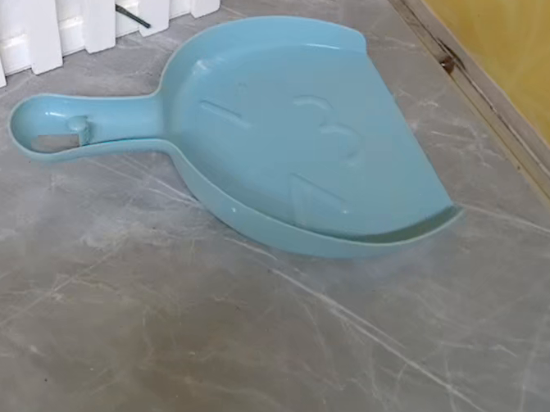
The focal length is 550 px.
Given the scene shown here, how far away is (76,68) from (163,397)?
18.5 cm

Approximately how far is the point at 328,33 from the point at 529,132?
142 millimetres

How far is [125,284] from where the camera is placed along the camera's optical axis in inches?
9.63

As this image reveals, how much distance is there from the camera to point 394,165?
30.9cm

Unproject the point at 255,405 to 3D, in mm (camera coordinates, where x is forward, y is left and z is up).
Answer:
(233, 10, -72)

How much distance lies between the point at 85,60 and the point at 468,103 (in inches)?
8.48

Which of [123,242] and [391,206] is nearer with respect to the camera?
[123,242]

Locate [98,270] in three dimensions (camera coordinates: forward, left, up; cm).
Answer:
(24.5, 7.9, -2.8)

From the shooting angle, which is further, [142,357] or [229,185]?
[229,185]

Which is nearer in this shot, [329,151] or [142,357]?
[142,357]

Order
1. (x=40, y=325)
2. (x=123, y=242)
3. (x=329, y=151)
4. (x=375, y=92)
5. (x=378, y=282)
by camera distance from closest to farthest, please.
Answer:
(x=40, y=325) < (x=123, y=242) < (x=378, y=282) < (x=329, y=151) < (x=375, y=92)

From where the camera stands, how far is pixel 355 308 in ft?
0.88

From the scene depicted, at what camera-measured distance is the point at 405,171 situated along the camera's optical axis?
30.9 centimetres

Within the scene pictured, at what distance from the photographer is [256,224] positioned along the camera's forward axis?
0.839ft

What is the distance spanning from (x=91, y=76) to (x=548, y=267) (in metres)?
0.24

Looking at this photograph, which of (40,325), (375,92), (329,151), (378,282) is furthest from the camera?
(375,92)

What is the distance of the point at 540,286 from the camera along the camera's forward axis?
294 mm

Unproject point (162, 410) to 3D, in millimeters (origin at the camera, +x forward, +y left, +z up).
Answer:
(221, 45, -75)

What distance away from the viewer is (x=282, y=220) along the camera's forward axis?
27.7cm

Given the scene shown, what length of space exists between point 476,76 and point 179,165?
0.821 ft

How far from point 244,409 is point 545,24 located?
287mm

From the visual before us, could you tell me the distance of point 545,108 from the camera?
398mm

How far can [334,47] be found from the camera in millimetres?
349
